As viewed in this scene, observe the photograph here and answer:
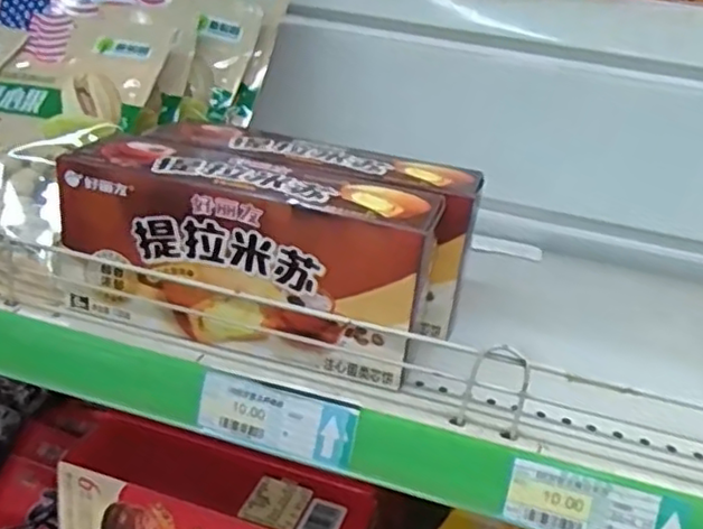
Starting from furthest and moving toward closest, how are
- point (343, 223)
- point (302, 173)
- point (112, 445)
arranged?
point (112, 445), point (302, 173), point (343, 223)

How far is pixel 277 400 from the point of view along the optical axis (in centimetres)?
43.2

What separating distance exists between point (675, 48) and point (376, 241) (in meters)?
0.41

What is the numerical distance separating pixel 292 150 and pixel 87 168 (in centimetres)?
13.9

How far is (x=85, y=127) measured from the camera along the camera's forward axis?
0.55 m

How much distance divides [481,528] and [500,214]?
1.110 ft

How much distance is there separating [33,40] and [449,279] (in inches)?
15.86

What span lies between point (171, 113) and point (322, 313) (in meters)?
0.26

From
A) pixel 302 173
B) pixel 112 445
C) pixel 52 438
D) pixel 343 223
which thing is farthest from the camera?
pixel 52 438

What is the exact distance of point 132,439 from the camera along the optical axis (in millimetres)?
586

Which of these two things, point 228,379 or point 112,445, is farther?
point 112,445

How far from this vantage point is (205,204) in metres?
0.43

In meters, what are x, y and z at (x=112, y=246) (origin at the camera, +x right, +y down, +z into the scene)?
(-0.153, -0.012, 0.465)

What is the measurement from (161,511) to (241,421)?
160mm

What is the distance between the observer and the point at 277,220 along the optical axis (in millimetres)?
421

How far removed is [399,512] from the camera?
0.72 metres

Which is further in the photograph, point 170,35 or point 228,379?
point 170,35

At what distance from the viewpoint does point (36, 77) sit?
581 millimetres

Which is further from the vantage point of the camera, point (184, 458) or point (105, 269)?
point (184, 458)

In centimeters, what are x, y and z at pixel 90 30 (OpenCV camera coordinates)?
(-22.3, -19.9, 61.9)

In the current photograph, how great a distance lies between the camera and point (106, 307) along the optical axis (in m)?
0.48

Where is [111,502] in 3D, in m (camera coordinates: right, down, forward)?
(-0.184, 0.182, 0.556)

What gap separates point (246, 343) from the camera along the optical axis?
45.9cm
